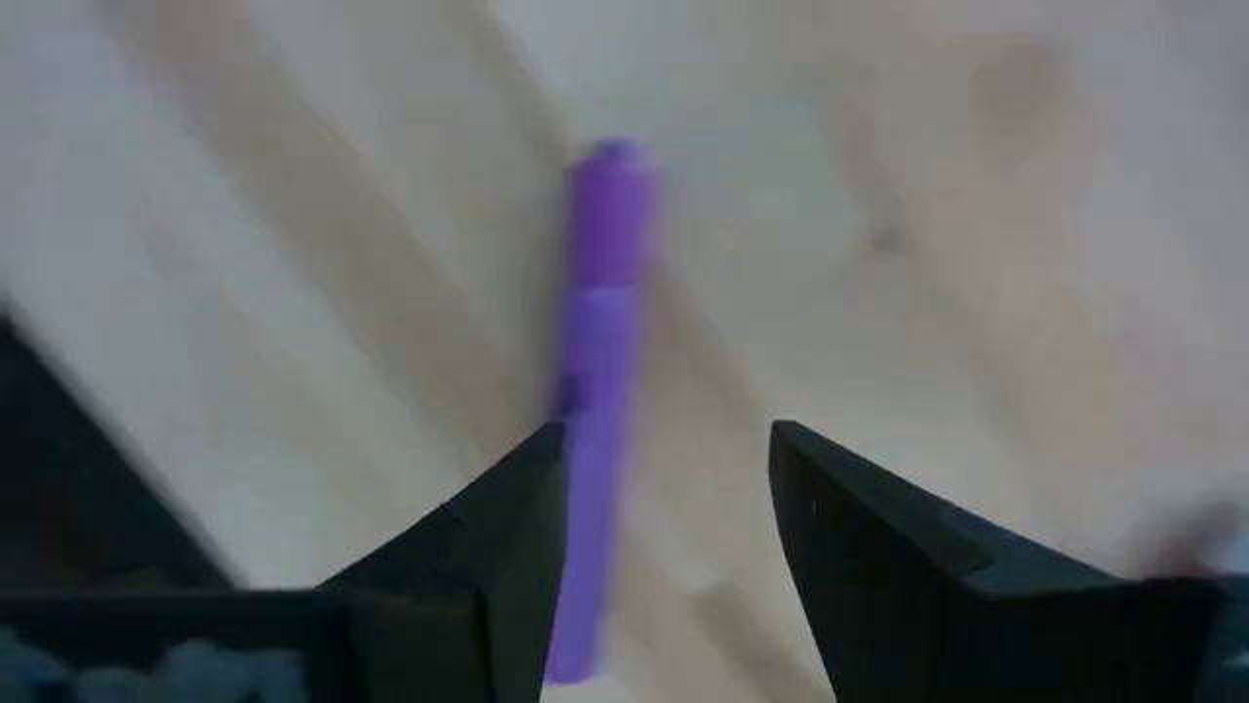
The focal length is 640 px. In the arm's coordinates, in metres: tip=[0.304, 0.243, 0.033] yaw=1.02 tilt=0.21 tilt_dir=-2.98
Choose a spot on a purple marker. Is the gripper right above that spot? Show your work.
Purple marker: pixel (592, 391)
Spot straight below the gripper: (691, 385)
Error right in the picture ≈ -0.021 m
Error up in the picture ≈ 0.002 m
Picture right, in the arm's axes = (cos(yaw), sin(yaw)) = (cos(1.02), sin(1.02)) = (0.523, 0.852)
Picture up, in the arm's axes = (-sin(yaw), cos(yaw)) = (-0.852, 0.523)
Move = error right × picture right + error up × picture up = -0.021 × (0.523, 0.852) + 0.002 × (-0.852, 0.523) = (-0.013, -0.017) m
New position = tip + move = (0.304, 0.243) + (-0.013, -0.017) = (0.291, 0.226) m
Distance to move = √((-0.013)² + (-0.017)²) = 0.021 m
Lined up (within 0.02 m)? 0.021 ≥ 0.02, so no
